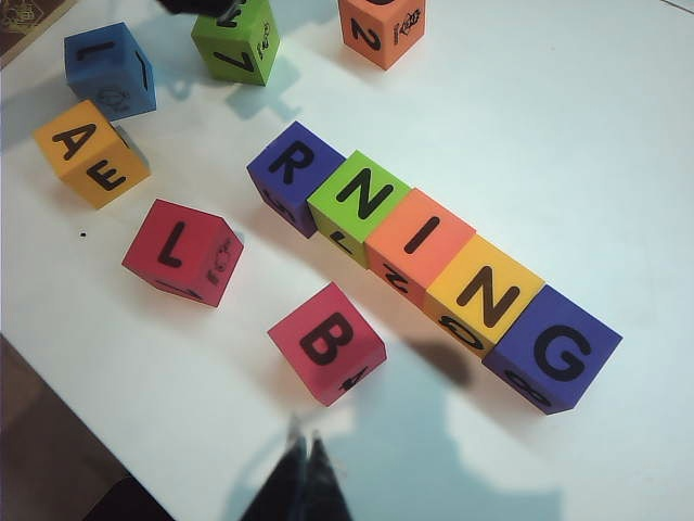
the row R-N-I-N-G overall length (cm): 24.9
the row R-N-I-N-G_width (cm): 6.4
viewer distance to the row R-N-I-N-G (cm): 30.2
